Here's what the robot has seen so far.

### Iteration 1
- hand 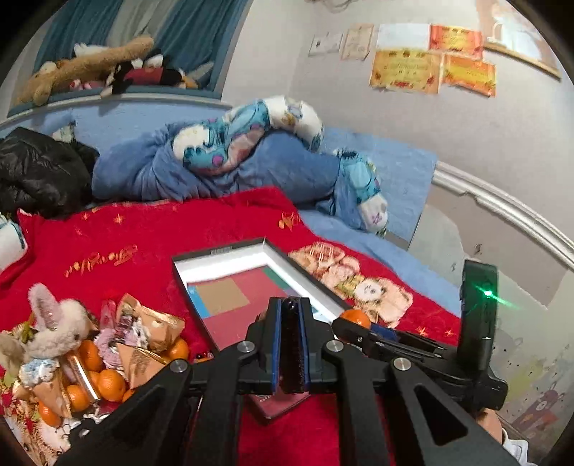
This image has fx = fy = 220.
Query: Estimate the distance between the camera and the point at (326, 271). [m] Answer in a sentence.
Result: It's roughly 0.470 metres from the lens.
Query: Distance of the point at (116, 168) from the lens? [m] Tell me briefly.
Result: Depth: 0.518 metres.
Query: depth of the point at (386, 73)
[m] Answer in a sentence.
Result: Its depth is about 0.721 metres.

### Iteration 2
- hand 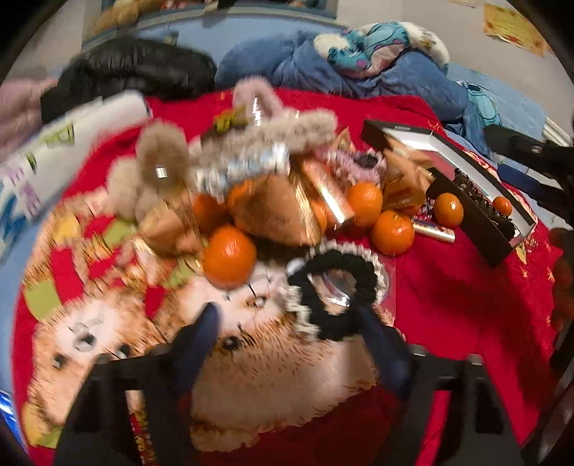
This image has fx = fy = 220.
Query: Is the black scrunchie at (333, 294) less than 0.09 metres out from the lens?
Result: No.

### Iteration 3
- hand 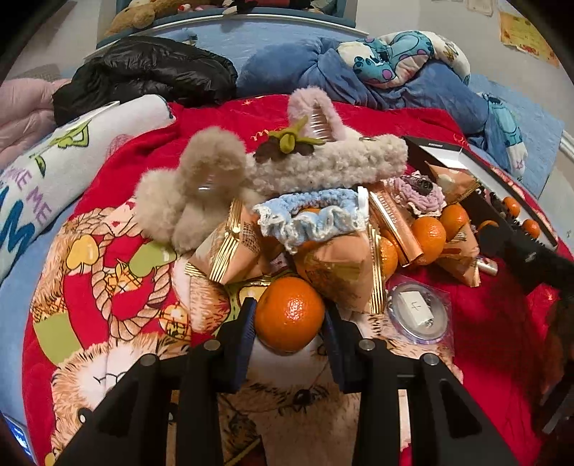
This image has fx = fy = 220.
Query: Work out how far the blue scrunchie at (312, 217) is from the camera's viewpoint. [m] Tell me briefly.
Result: Maybe 0.093 metres.
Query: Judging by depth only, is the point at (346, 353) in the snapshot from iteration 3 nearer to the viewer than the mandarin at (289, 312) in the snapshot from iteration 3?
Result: Yes.
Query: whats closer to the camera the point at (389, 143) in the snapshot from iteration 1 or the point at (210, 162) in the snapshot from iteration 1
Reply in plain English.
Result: The point at (210, 162) in the snapshot from iteration 1, by the look of it.
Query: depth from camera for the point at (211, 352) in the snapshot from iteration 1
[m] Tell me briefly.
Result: 0.255 metres, roughly.
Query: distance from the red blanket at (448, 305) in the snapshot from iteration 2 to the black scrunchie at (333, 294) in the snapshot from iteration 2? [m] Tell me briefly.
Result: Straight line: 0.099 metres.
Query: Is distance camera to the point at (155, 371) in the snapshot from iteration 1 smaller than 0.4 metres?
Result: Yes.
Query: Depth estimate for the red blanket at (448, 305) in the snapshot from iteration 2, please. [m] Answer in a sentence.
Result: I'd say 0.137 metres.
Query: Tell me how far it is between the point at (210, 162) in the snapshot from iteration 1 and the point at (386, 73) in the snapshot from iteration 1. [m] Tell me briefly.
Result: Straight line: 0.904 metres.
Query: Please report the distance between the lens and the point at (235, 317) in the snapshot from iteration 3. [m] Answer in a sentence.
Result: It's 0.117 metres away.
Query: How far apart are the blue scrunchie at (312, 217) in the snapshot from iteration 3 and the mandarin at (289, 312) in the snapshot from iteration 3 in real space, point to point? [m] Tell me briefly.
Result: Looks like 0.044 metres.
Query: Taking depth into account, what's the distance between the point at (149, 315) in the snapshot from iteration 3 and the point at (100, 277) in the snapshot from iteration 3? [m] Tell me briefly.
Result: approx 0.053 metres
